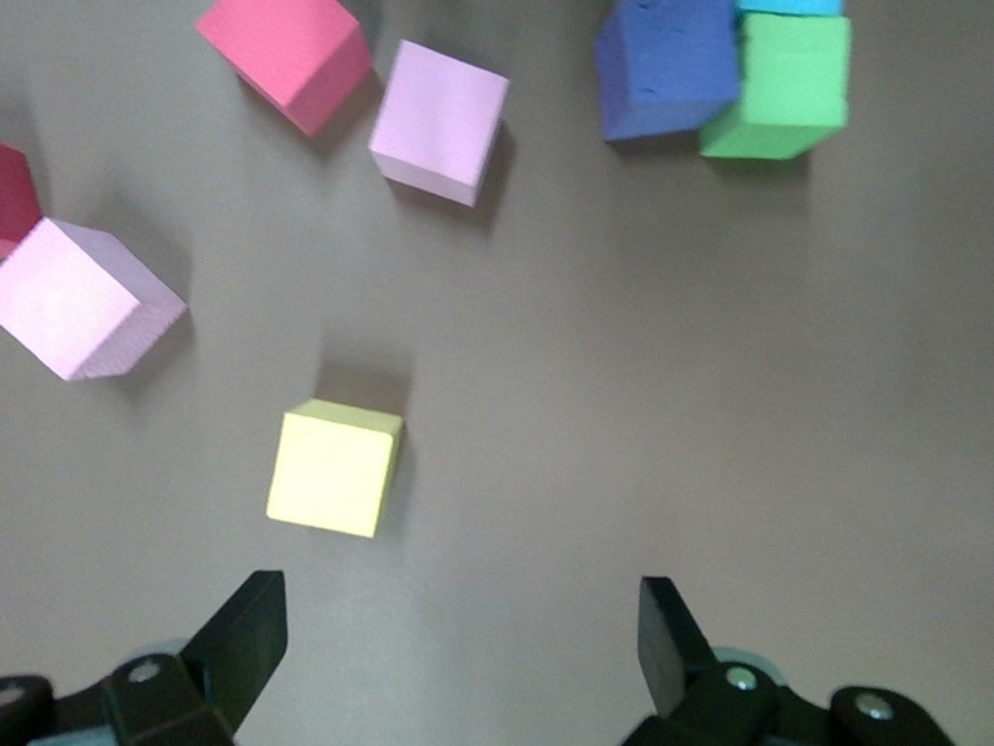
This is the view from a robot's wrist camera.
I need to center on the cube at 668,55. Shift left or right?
right
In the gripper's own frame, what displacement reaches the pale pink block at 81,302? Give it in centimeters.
21.4 cm to the left, 9.0 cm up, 16.2 cm forward
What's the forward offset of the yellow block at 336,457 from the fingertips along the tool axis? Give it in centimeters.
about 16.8 cm
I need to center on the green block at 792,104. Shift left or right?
right
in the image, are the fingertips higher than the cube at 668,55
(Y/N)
N
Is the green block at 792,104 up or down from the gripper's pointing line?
up
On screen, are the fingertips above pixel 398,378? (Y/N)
N
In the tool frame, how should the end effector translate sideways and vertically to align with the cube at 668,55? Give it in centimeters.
10.2 cm to the right, 22.5 cm up
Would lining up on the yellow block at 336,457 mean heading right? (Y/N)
N
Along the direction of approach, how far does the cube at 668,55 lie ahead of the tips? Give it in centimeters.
about 18.5 cm
